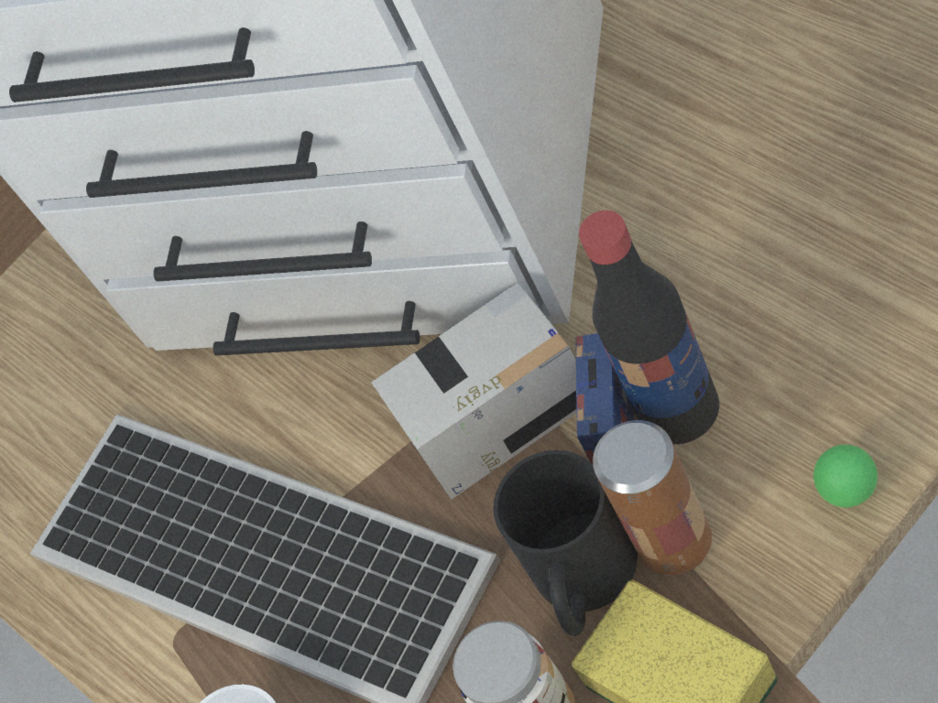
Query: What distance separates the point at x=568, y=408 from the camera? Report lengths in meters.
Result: I'd estimate 1.40m.
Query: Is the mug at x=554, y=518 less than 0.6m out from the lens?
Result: No
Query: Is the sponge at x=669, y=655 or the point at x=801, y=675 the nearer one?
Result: That's the sponge at x=669, y=655.
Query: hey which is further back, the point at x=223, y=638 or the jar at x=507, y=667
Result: the point at x=223, y=638
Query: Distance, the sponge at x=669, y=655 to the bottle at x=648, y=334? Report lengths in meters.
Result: Roughly 0.21m.
